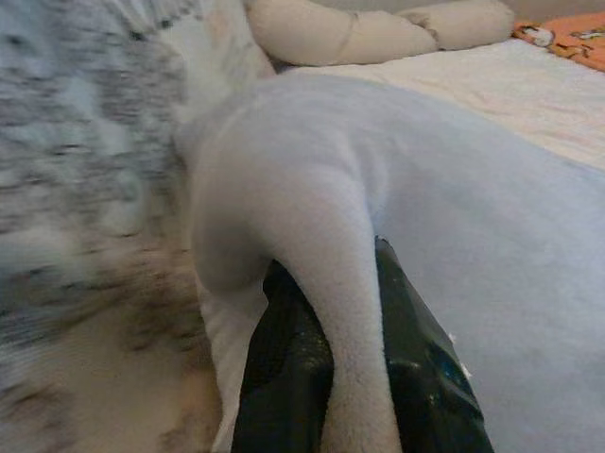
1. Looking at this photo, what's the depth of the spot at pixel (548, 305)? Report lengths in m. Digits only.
0.102
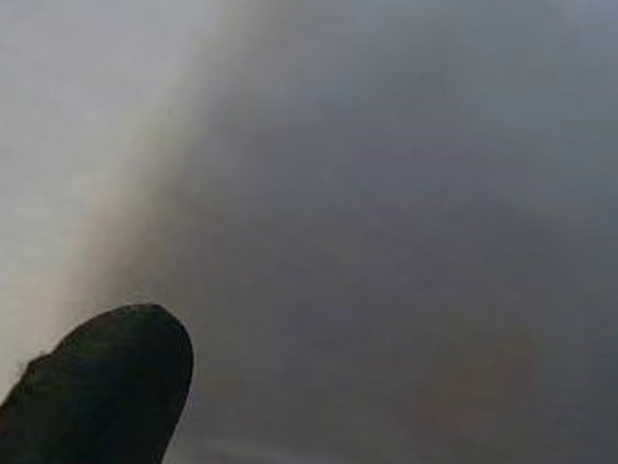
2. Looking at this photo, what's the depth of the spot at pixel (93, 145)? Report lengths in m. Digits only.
0.440
